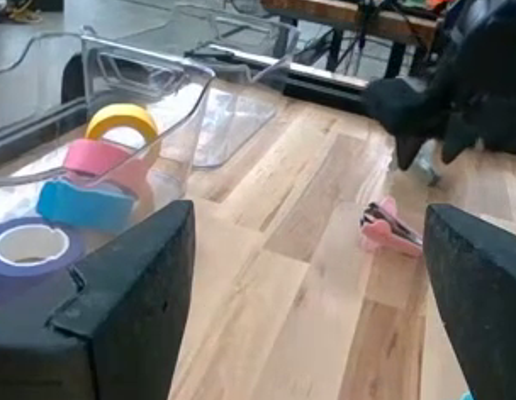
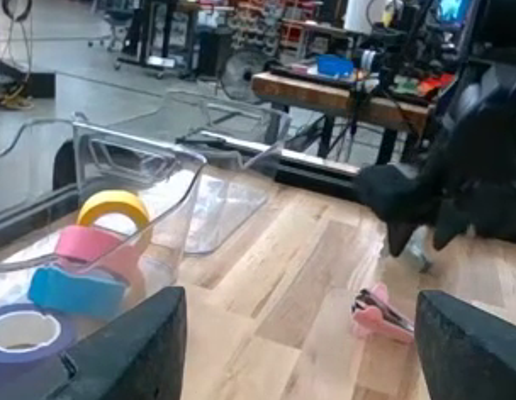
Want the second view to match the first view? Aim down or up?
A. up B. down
B

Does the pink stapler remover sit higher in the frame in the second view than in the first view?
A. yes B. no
B

